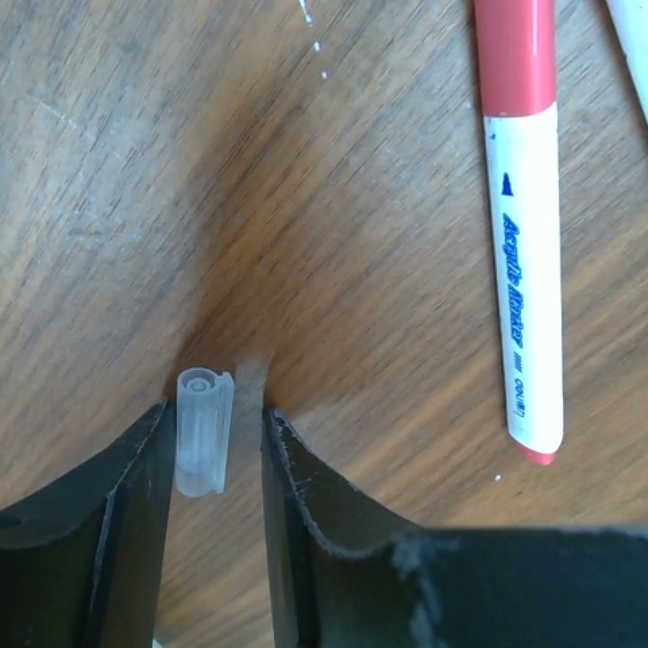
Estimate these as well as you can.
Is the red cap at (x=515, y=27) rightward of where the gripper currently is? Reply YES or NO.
YES
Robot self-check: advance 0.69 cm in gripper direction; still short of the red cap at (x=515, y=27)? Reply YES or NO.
YES
